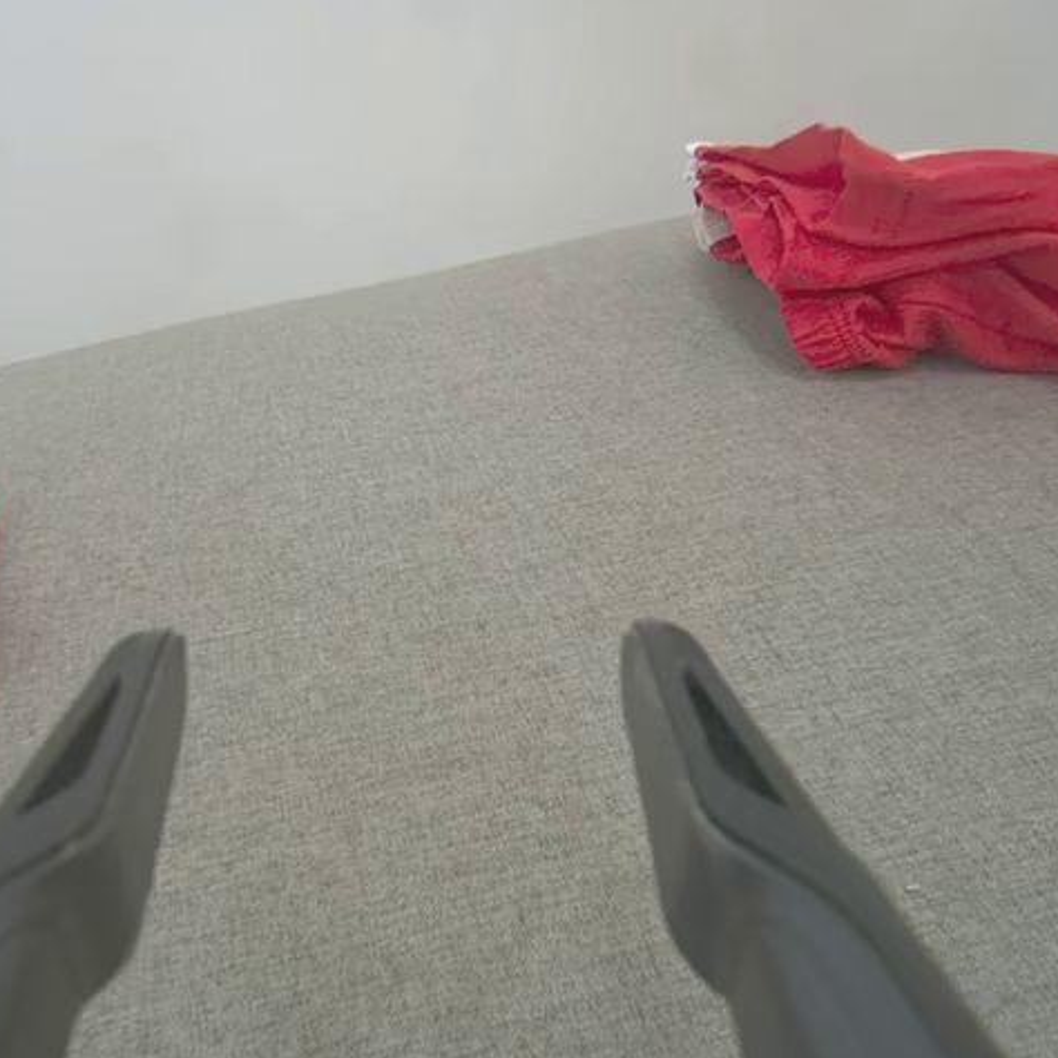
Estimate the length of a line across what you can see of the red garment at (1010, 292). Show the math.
Physical size ≈ 5.9 cm
Opposite edges: (1005, 369), (1021, 153)
Apparent size = √((1021 - 1005)² + (369 - 153)²) = 217 px
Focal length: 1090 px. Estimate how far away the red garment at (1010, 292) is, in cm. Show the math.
Distance = focal length × physical size / apparent size = 1090 × 5.9 / 217 = 29.6 cm
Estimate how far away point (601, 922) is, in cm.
19.1
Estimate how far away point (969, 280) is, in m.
0.30
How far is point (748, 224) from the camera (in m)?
0.33
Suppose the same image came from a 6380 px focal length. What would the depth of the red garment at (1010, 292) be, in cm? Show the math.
Distance = focal length × physical size / apparent size = 6380 × 5.9 / 217 = 173.5 cm
